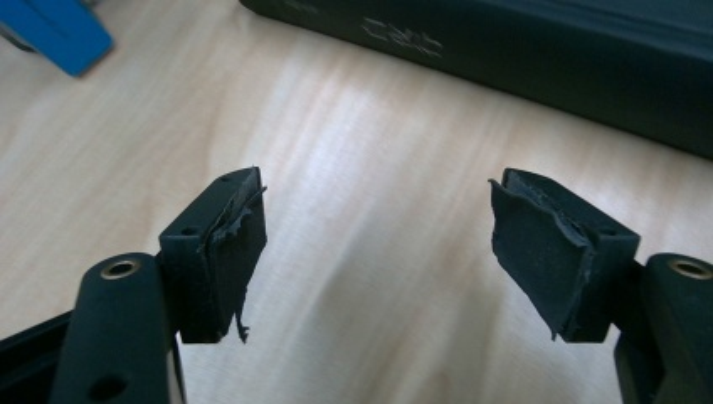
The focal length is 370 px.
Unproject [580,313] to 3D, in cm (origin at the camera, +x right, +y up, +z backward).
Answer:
(4.5, -2.2, -7.2)

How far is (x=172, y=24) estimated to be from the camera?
0.194m

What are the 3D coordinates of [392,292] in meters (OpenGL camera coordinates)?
(0.012, -0.029, -0.119)

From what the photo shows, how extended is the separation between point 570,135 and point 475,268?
6.1 cm

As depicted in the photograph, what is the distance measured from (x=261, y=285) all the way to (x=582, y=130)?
12.8 cm

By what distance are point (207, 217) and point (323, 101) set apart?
0.312 ft

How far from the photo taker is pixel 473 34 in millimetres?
123

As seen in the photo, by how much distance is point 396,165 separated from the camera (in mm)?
138

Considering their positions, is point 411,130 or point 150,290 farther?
point 411,130

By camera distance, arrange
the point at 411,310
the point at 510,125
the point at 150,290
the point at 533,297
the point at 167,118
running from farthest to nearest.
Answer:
the point at 167,118
the point at 510,125
the point at 411,310
the point at 533,297
the point at 150,290

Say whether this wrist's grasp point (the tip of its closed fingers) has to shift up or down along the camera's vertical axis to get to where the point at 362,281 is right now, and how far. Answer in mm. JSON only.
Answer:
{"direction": "down", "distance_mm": 31}

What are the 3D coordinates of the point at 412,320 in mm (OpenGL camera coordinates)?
(18, -37, -115)

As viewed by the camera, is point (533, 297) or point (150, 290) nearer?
point (150, 290)

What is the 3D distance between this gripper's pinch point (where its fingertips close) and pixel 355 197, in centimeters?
2.8

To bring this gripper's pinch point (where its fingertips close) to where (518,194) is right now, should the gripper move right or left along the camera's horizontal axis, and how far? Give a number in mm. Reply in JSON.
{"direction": "right", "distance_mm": 35}

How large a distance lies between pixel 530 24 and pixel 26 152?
221mm

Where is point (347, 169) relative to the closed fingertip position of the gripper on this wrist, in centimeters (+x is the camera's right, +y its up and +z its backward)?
(-0.8, 0.8, -3.3)

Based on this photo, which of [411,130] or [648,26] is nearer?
[648,26]

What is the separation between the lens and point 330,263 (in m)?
0.127

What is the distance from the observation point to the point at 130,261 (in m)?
0.069

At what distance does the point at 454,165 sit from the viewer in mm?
134

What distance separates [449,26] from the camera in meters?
0.124

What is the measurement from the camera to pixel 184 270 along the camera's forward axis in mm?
69

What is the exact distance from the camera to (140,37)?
0.193 metres

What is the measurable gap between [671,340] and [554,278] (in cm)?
2.5

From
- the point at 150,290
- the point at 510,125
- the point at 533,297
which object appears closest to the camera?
the point at 150,290

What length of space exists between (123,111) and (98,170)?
0.032m
